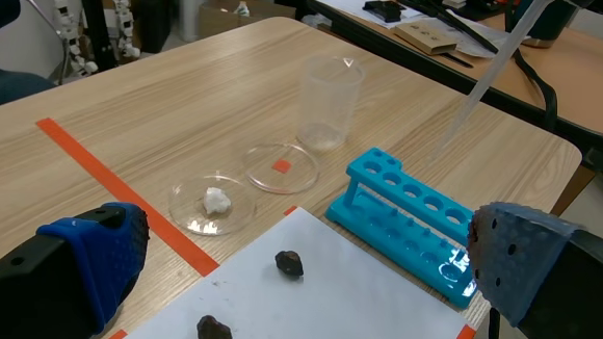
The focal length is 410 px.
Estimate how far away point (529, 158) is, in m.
0.574
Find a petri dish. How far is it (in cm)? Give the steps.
Position in the image: (185, 200)
Endpoints: (169, 205), (254, 205)
Size in pixels = 254 - 169 = 85 px
Real size ~ 8.9 cm
Depth = focal length * real size / size in pixels = 410 * 8.9 / 85 = 42.9 cm
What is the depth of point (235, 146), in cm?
51.7
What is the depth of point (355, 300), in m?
0.375
